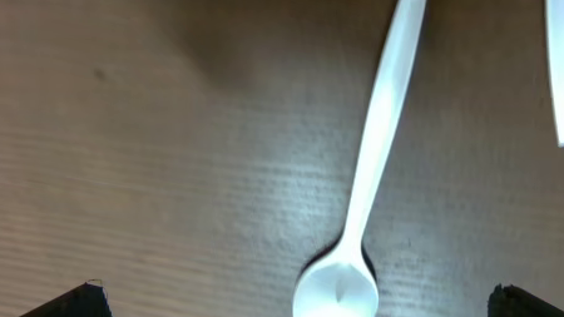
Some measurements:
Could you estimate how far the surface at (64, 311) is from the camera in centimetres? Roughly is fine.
8 centimetres.
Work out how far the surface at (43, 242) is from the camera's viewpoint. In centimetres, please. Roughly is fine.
20 centimetres.
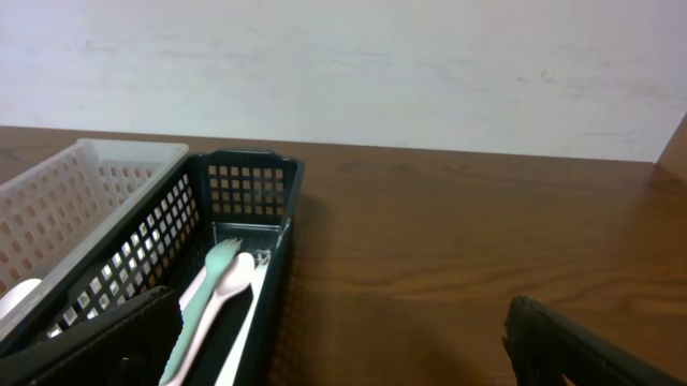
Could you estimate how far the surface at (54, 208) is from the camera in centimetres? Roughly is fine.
33 centimetres.
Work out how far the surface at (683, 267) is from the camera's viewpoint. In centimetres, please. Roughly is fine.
37 centimetres.
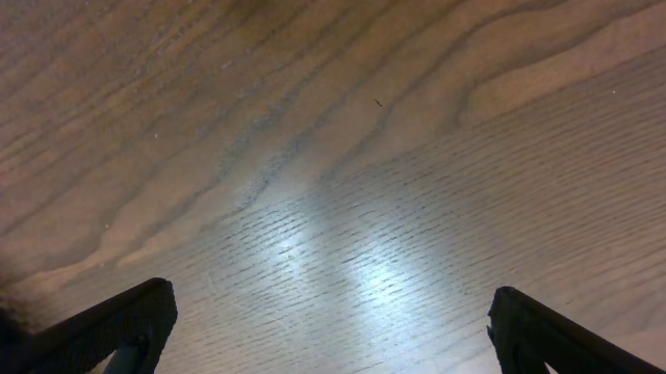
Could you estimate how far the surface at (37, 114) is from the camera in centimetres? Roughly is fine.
18 centimetres.
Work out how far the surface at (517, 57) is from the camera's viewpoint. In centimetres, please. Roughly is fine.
16 centimetres.
